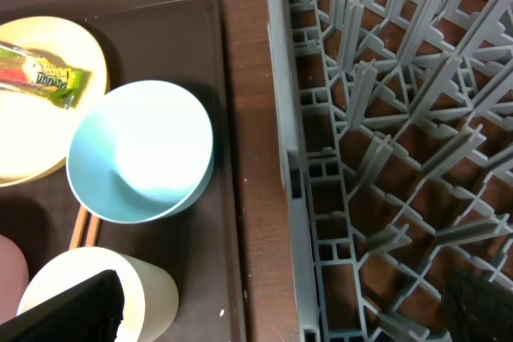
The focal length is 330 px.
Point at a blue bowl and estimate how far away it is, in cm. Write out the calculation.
Position in the image: (140, 161)
Endpoints: (128, 84), (151, 219)
Size in pixels = √((151 - 128)² + (219 - 84)²) = 137 px
Real size ≈ 11.2 cm
Depth = focal length · real size / size in pixels = 330 · 11.2 / 137 = 27.0 cm
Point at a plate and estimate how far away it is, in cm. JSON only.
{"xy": [15, 129], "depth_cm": 32.0}
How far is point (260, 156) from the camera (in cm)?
29.2
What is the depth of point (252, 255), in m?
0.268
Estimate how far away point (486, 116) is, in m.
0.272
